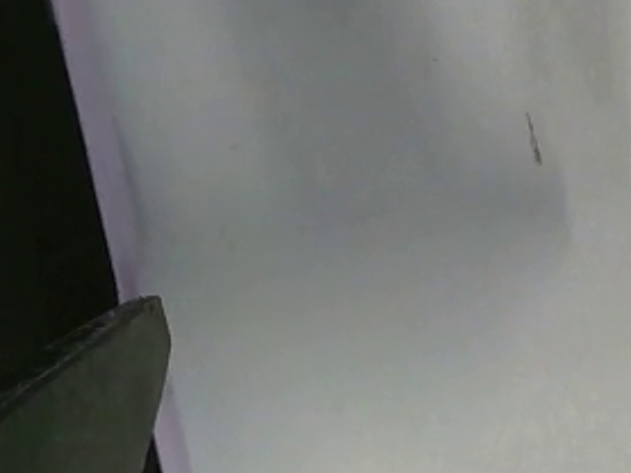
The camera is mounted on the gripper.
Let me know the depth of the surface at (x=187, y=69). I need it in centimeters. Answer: approximately 15.8 cm
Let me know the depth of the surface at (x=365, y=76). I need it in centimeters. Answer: approximately 16.1 cm
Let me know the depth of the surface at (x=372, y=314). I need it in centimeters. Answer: approximately 17.9 cm
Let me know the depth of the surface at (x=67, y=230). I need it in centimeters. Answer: approximately 16.0 cm
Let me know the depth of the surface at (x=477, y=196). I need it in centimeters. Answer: approximately 17.1 cm
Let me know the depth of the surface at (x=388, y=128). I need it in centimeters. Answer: approximately 16.5 cm
